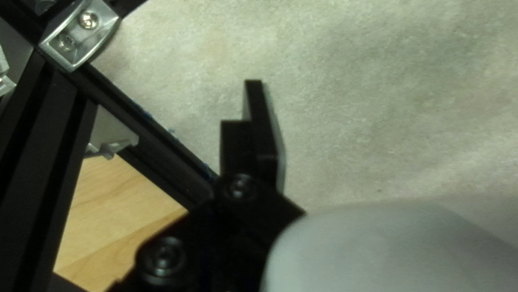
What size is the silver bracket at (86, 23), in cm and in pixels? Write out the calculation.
Physical size ≈ 3.5 cm
Opposite edges: (52, 58), (107, 3)
Size in the image = √((107 − 52)² + (58 − 3)²) = 78 px
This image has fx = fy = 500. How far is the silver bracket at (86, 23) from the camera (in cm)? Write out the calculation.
Depth = focal length × physical size ÷ size in the image = 500 × 3.5 ÷ 78 = 22.4 cm
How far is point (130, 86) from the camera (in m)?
0.256
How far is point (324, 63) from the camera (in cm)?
24.8
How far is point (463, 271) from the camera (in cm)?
6.9
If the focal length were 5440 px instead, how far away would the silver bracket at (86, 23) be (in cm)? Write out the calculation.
Depth = focal length × physical size ÷ size in the image = 5440 × 3.5 ÷ 78 = 244.1 cm
